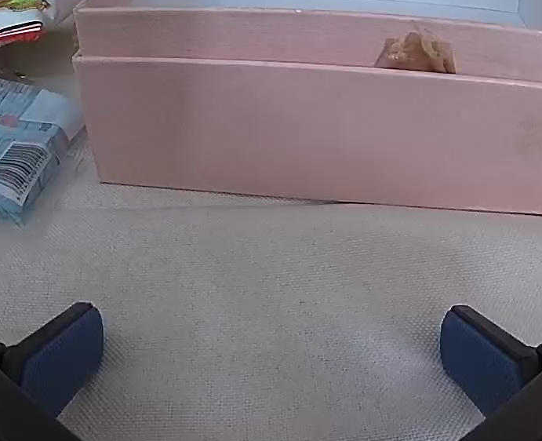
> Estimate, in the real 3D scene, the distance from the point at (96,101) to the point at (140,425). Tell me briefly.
Roughly 104 millimetres in a straight line.
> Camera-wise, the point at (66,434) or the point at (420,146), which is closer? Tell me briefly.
The nearer one is the point at (66,434).
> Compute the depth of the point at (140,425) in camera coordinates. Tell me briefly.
136 millimetres or so.
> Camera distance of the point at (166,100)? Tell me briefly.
Approximately 180 millimetres.
